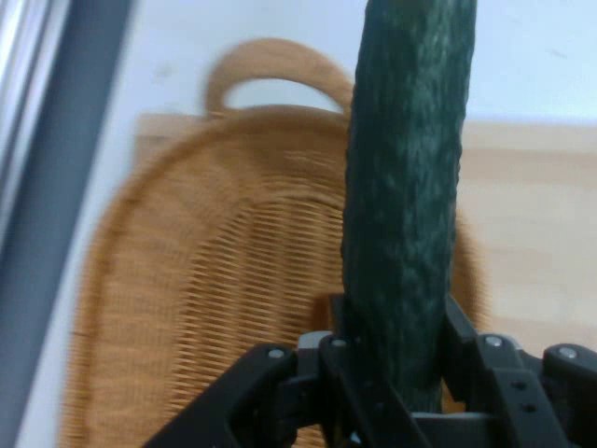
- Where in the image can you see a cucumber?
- (406, 205)
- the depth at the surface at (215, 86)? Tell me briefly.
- It's roughly 36.0 cm from the lens.
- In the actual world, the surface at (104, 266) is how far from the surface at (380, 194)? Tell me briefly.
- Around 29.0 cm, point to point.
